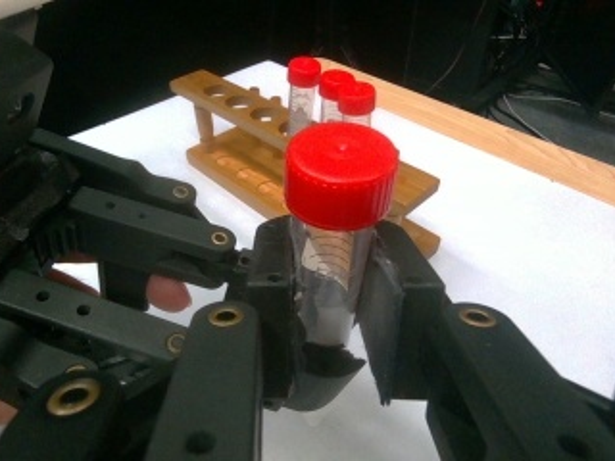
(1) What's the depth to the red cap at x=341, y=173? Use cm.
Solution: 5.8 cm
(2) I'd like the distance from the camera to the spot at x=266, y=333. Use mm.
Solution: 76 mm
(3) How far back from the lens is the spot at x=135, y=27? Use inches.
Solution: 42.2 in
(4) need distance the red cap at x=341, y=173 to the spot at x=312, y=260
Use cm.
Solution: 2.1 cm
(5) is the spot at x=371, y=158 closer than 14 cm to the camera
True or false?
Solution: True
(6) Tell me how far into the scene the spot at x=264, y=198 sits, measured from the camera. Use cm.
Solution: 34.8 cm
